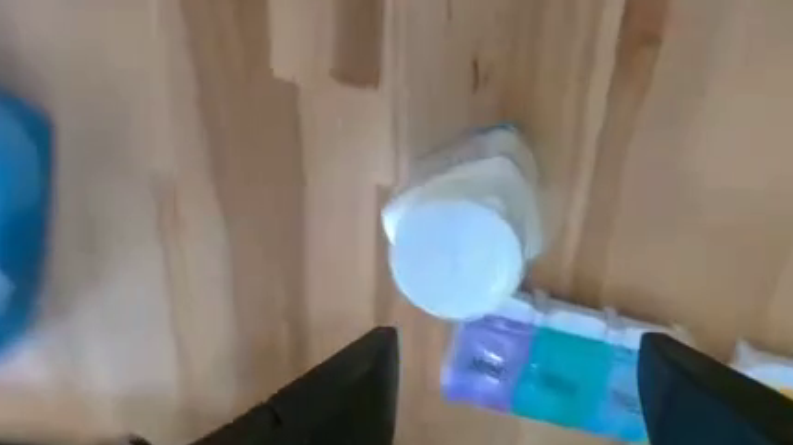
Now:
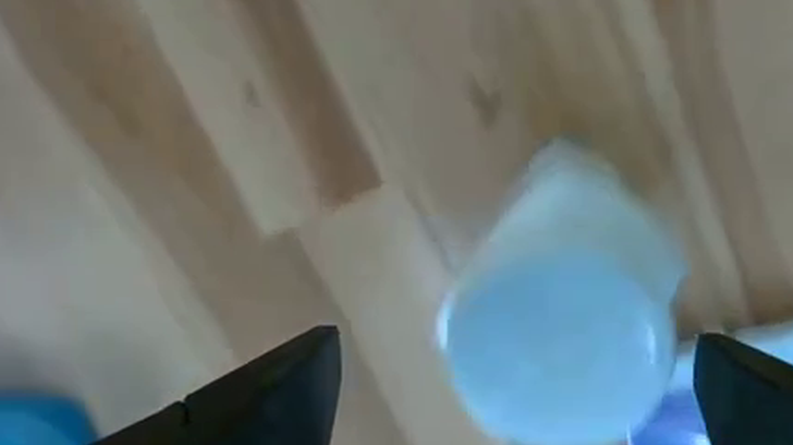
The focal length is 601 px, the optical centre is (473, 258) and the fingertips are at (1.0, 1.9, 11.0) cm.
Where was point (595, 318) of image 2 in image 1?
[485, 254]
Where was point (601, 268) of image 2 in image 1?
[503, 230]
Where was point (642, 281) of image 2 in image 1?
[519, 240]
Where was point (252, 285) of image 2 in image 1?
[245, 106]
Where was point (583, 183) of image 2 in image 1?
[516, 174]
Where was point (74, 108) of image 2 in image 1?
out of view
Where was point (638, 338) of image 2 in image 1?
[497, 274]
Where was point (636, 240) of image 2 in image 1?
[529, 222]
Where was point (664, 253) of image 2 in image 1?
[538, 230]
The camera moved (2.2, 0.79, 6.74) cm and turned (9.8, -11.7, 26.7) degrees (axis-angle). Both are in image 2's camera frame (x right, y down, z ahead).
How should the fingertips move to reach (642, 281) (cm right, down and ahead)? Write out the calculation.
Match in image 1: (519, 240)
Lens distortion: small
Corrected for the turn = (519, 240) rotated by (-9.8, 11.7, -26.7) degrees = (653, 292)
Disparity in x = 653 - 642 = 11 px
Pixels from centre = 653 - 473 = 180 px
Depth = (focal length * move right - pixels from centre * move ahead) / disparity = (601 * 2.2 - 180 * 6.74) / 11 = (1322.2 - 1213.2) / 11 = 109 / 11 = 9.9 cm
Right of the camera = (x - centre x) * depth / focal length = (642 - 473) * 9.9 / 601 = 2.8 cm
Down from the camera = (y - centre y) * depth / focal length = (281 - 258) * 9.9 / 601 = 0.4 cm
From the fingertips = (right, down, depth) - fingertips = (2.8, 0.4, 9.9) - (1.0, 1.9, 11.0) = (1.8, -1.5, -1.1) cm
Between the fingers? maybe
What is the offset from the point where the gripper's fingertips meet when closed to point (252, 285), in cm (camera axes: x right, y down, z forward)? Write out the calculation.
Match in image 1: (245, 106)
Lens distortion: small
Corrected for the turn = (245, 106) rotated by (-9.8, 11.7, -26.7) degrees = (358, 296)
Disparity in x = 358 - 252 = 106 px
Pixels from centre = 358 - 473 = -115 px
Depth = (focal length * move right - pixels from centre * move ahead) / disparity = (601 * 2.2 - (-115) * 6.74) / 106 = (1322.2 - (-775.1)) / 106 = 2097.3 / 106 = 19.8 cm
Right of the camera = (x - centre x) * depth / focal length = (252 - 473) * 19.8 / 601 = -7.3 cm
Down from the camera = (y - centre y) * depth / focal length = (285 - 258) * 19.8 / 601 = 0.9 cm
From the fingertips = (right, down, depth) - fingertips = (-7.3, 0.9, 19.8) - (1.0, 1.9, 11.0) = (-8.3, -1.0, 8.8) cm
Between the fingers? no
